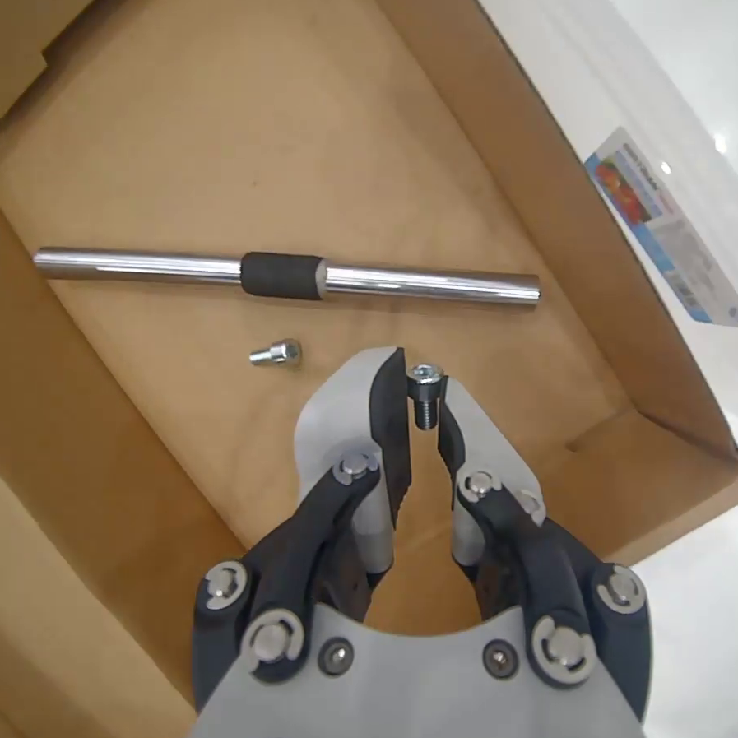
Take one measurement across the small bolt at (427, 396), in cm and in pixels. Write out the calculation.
Physical size ≈ 2.2 cm
Edge pixels: (427, 364), (427, 430)
Size in the image = 430 - 364 = 66 px
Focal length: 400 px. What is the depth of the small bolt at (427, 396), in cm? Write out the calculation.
Distance from the camera = focal length × physical size / size in the image = 400 × 2.2 / 66 = 13.3 cm
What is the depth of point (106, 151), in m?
0.167
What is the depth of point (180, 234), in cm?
16.9
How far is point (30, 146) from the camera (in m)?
0.168
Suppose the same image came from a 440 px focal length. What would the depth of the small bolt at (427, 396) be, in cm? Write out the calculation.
Distance from the camera = focal length × physical size / size in the image = 440 × 2.2 / 66 = 14.7 cm
